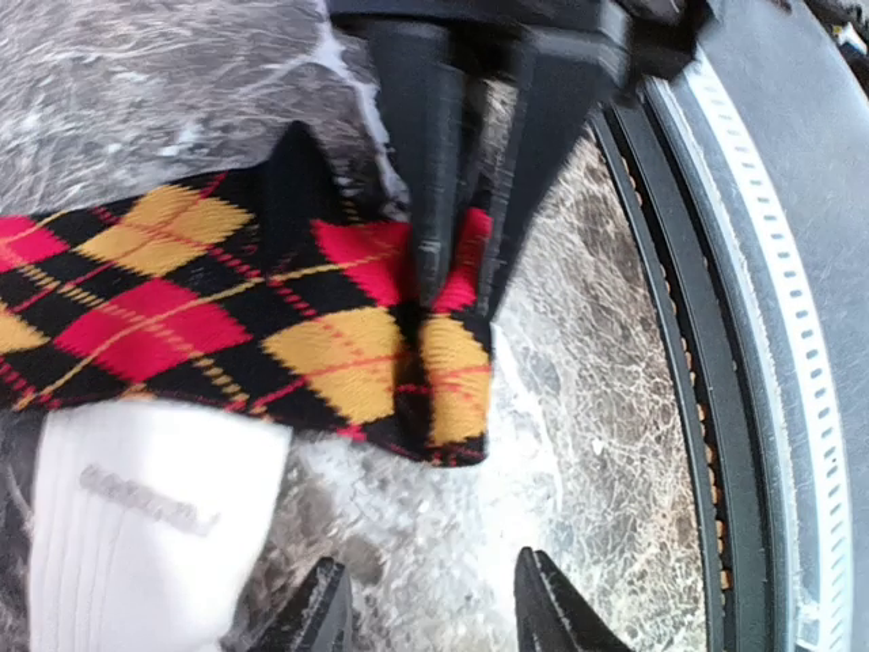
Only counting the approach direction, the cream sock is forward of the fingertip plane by 23 mm.
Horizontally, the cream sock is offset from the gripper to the left.
